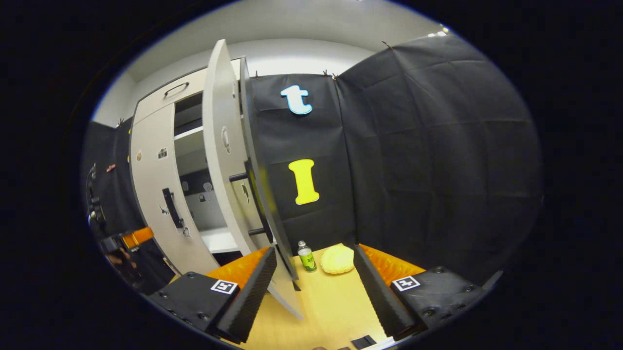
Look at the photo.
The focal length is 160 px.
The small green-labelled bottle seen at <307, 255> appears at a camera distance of 0.60 m.
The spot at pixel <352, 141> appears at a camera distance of 0.96 m.
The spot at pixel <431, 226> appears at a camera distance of 0.58 m.
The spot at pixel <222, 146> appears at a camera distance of 0.18 m.
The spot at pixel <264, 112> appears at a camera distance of 0.84 m.
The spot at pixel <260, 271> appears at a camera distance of 0.09 m.
